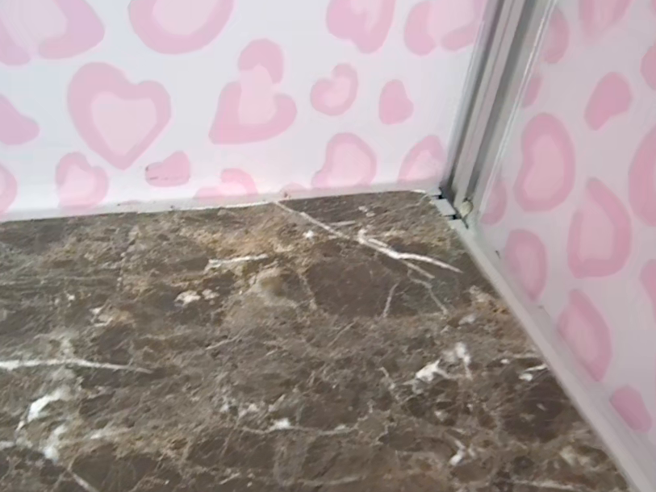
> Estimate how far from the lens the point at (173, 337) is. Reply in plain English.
It's 32.0 centimetres away.
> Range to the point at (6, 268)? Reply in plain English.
Around 34.9 centimetres.
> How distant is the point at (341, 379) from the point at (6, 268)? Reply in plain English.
Estimated: 23.4 centimetres.
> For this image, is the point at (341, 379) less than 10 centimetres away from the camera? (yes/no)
No.
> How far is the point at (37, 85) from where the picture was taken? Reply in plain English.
I'd estimate 38.7 centimetres.
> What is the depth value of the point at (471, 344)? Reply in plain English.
34.4 centimetres or so.
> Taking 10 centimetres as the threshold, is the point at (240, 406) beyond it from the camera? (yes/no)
Yes.
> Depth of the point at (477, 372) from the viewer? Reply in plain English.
Approximately 32.7 centimetres.
